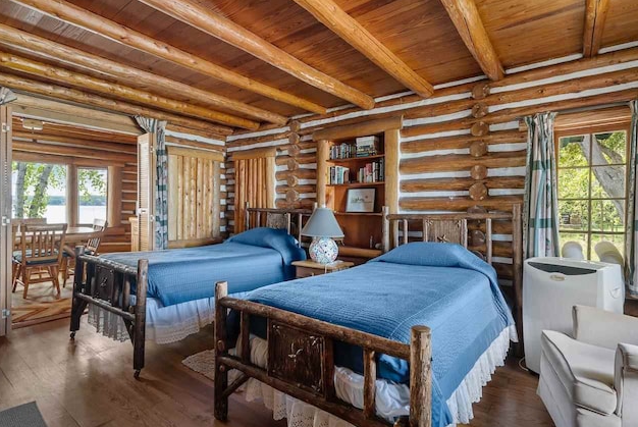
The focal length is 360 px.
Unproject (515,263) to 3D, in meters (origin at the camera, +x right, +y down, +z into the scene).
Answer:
(1.81, 0.46, 3.28)

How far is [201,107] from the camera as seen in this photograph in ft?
15.7

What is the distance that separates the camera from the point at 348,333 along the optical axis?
1.63 m

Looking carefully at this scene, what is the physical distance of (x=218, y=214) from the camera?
19.5 ft

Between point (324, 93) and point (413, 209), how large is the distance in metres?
1.72

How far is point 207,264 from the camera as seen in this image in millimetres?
3524

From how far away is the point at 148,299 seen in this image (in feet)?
10.1

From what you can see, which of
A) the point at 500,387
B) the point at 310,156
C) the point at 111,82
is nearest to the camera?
the point at 500,387

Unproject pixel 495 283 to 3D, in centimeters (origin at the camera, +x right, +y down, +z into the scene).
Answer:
(146, 58, 295)

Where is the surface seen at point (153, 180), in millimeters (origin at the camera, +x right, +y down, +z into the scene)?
(-2275, -447, 4901)

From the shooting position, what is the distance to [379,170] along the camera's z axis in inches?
169

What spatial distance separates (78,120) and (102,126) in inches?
10.3

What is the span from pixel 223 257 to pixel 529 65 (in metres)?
3.59

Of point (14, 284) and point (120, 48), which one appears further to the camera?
point (14, 284)

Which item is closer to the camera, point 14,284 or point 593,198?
point 593,198

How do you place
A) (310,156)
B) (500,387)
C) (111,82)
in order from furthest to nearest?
(310,156)
(111,82)
(500,387)

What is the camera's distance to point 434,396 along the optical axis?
1.50 meters

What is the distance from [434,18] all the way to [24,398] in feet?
12.9

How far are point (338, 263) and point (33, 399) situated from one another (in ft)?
9.19

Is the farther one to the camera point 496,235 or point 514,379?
point 496,235

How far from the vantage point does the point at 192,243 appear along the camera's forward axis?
18.1 feet

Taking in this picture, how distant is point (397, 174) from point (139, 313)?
2.95 metres

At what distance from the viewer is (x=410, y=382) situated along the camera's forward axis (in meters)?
1.43
